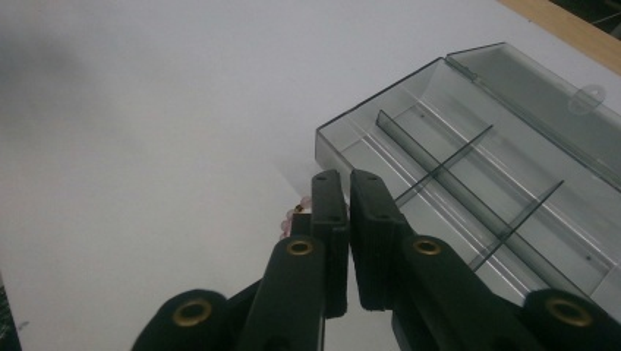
Question: If I'm looking through this camera, how far away is the surface at (109, 199)? Answer in a sentence.
Answer: The range from the camera to the surface at (109, 199) is 21.5 centimetres.

Question: Estimate the depth separation of the surface at (191, 141) relative to the surface at (245, 230). Answer in a sentence.
Answer: The depth gap between the surface at (245, 230) and the farther surface at (191, 141) is 3.3 centimetres.

Question: What's the depth to the box at (475, 182)? Answer in a sentence.
Answer: Measured from the camera, the box at (475, 182) is 23.6 centimetres away.

Question: What's the range from the camera to the surface at (41, 75)? Answer in a sentence.
Answer: The surface at (41, 75) has a depth from the camera of 26.9 centimetres.

Question: Which is the more faraway one, the surface at (264, 114) or the surface at (441, 190)? Answer in a sentence.
Answer: Between the surface at (264, 114) and the surface at (441, 190), the object deeper in the scene is the surface at (264, 114).

Question: distance camera the surface at (377, 167)
Answer in a sentence.
Answer: Measured from the camera, the surface at (377, 167) is 23.7 centimetres away.

Question: What's the distance between the box at (475, 182) and the surface at (264, 114)? Answer in a sentence.
Answer: A string stretched from the box at (475, 182) to the surface at (264, 114) would measure 17.1 centimetres.

Question: How far is it from the surface at (245, 230) over to the surface at (191, 141)? Answer in a sentence.
Answer: As the crow flies, the surface at (245, 230) to the surface at (191, 141) is 8.6 centimetres.

